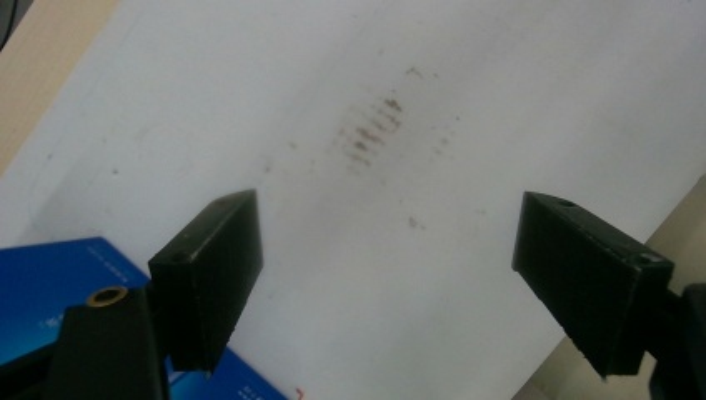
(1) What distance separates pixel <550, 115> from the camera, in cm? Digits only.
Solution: 30.2
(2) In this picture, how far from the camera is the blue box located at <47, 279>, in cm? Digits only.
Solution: 26.0
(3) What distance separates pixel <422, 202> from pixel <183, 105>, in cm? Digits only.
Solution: 23.4
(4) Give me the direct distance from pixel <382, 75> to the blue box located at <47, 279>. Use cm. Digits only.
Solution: 30.2
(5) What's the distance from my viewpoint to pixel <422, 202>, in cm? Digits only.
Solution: 31.4
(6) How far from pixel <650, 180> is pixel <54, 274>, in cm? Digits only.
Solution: 47.6
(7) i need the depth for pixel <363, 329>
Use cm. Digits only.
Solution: 32.2
